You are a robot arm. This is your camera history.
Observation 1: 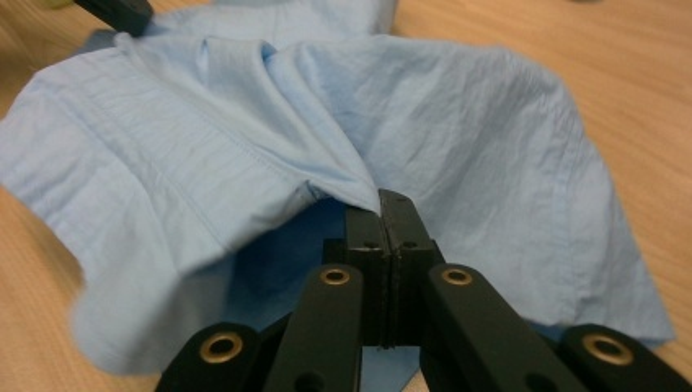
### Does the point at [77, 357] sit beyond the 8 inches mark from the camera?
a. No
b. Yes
a. No

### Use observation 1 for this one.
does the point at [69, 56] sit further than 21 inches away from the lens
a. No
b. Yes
a. No

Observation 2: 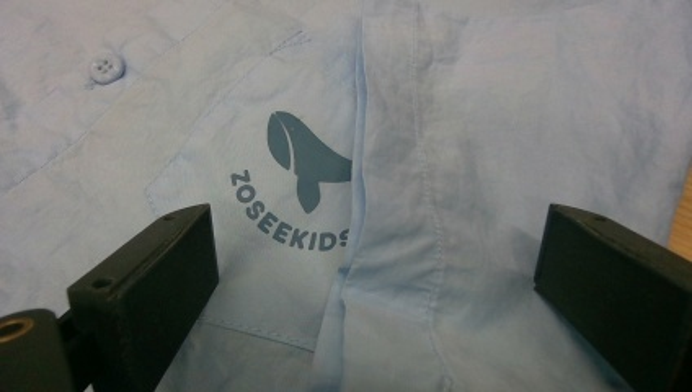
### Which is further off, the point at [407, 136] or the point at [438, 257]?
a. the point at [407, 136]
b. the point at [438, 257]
a. the point at [407, 136]

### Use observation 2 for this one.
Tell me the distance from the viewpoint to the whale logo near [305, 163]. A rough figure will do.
5 inches

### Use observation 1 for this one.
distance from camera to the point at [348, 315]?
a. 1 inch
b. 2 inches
b. 2 inches

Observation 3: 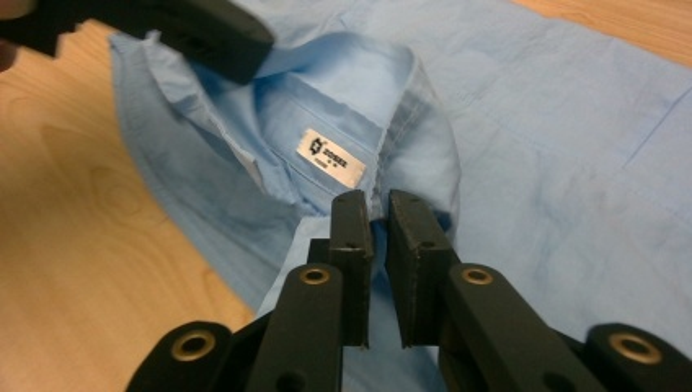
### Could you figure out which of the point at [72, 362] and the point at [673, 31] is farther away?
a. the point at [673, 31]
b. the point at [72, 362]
a. the point at [673, 31]

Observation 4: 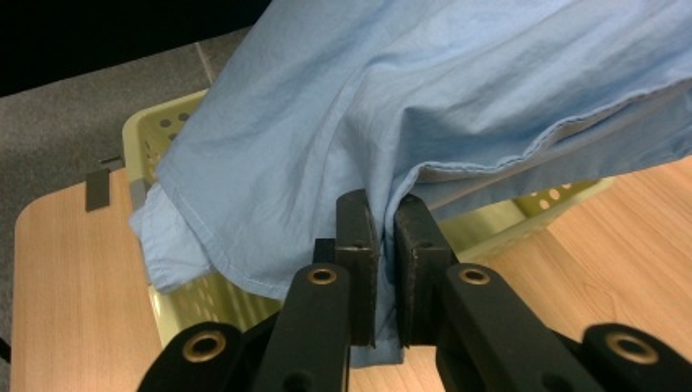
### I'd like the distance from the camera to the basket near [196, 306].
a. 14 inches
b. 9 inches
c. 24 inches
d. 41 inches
b. 9 inches

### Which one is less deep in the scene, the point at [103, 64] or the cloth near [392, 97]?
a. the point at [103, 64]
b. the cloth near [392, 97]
b. the cloth near [392, 97]

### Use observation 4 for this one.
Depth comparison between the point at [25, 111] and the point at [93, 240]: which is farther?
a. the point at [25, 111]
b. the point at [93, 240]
a. the point at [25, 111]

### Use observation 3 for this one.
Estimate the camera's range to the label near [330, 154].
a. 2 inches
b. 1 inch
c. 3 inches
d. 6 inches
d. 6 inches

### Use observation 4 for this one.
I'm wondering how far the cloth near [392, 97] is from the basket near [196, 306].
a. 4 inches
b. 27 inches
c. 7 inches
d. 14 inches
c. 7 inches

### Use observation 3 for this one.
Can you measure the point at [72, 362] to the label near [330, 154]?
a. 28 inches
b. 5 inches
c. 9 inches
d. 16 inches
b. 5 inches

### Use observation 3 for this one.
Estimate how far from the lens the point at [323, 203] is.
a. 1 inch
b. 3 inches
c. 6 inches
c. 6 inches

